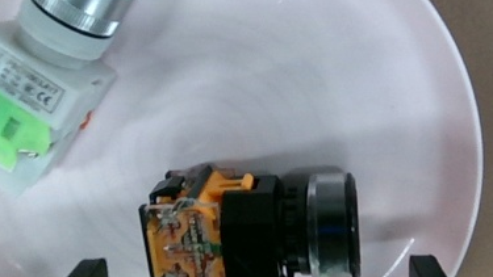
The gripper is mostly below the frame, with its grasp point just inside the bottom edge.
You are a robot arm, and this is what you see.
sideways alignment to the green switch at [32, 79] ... 65 millimeters left.
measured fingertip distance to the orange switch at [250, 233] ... 16 millimeters.
